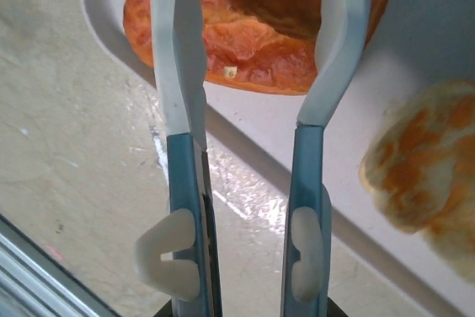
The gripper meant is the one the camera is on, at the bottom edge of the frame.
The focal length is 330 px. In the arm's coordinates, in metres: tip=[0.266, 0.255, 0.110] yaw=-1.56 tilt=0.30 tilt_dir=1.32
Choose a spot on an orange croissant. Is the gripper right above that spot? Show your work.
Orange croissant: at (244, 46)
Spot straight below the gripper: (249, 312)
Offset right in the picture ~ -0.023 m
Offset up in the picture ~ 0.073 m
Picture right, in the arm's axes = (cos(yaw), sin(yaw)) = (cos(-1.56), sin(-1.56)) = (0.011, -1.000)
Picture up, in the arm's axes = (-sin(yaw), cos(yaw)) = (1.000, 0.011)
Move = offset right * picture right + offset up * picture up = -0.023 * (0.011, -1.000) + 0.073 * (1.000, 0.011) = (0.073, 0.024) m
Target = tip + move = (0.266, 0.255) + (0.073, 0.024) = (0.339, 0.279) m
Distance to move = sqrt(0.073**2 + 0.024**2) = 0.077 m
Lined up (within 0.02 m)? 0.077 >= 0.02, so no
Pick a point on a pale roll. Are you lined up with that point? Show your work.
Pale roll: at (446, 177)
Spot straight below the gripper: (249, 312)
Offset right in the picture ~ 0.058 m
Offset up in the picture ~ 0.027 m
Picture right, in the arm's axes = (cos(yaw), sin(yaw)) = (cos(-1.56), sin(-1.56)) = (0.011, -1.000)
Picture up, in the arm's axes = (-sin(yaw), cos(yaw)) = (1.000, 0.011)
Move = offset right * picture right + offset up * picture up = 0.058 * (0.011, -1.000) + 0.027 * (1.000, 0.011) = (0.028, -0.058) m
Target = tip + move = (0.266, 0.255) + (0.028, -0.058) = (0.294, 0.197) m
Distance to move = sqrt(0.028**2 + (-0.058)**2) = 0.064 m
Lined up (within 0.02 m)? 0.064 >= 0.02, so no
